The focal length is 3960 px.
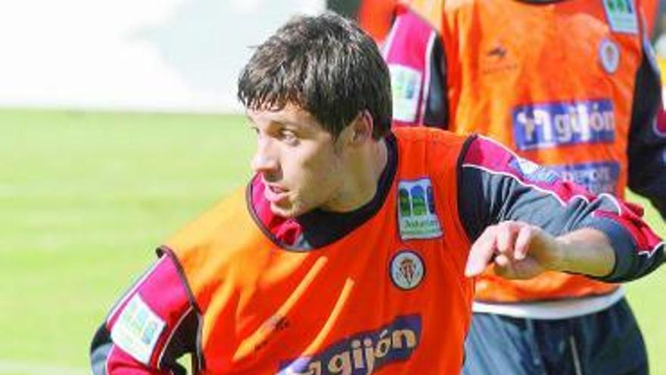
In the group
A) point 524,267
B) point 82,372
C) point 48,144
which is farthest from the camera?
point 48,144

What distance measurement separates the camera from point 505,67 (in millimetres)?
12016

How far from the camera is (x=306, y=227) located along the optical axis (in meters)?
8.72

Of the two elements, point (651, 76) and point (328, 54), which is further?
point (651, 76)

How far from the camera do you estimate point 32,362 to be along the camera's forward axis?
1873 centimetres

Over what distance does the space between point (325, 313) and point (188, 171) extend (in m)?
22.6

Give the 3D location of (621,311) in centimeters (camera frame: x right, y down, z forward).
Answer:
(87, 37, 1194)

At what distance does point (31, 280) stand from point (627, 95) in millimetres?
10760

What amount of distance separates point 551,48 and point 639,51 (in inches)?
18.1

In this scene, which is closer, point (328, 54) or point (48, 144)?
point (328, 54)

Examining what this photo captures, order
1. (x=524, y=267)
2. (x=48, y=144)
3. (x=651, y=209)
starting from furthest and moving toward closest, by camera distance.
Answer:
(x=48, y=144), (x=651, y=209), (x=524, y=267)

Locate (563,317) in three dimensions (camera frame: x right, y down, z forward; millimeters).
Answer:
(682, 383, 11711)

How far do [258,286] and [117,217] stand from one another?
18.4 m

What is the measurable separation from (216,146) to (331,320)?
26.0m

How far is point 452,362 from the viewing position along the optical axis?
360 inches

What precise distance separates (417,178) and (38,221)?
17915 millimetres

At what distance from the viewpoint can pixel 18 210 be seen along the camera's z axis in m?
27.5

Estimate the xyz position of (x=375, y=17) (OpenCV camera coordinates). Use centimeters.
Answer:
(17, -66, 1542)

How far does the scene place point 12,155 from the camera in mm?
33000

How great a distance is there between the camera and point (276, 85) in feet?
27.0

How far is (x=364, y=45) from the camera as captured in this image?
335 inches

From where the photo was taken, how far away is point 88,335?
19.9 meters

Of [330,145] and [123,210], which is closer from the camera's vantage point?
[330,145]
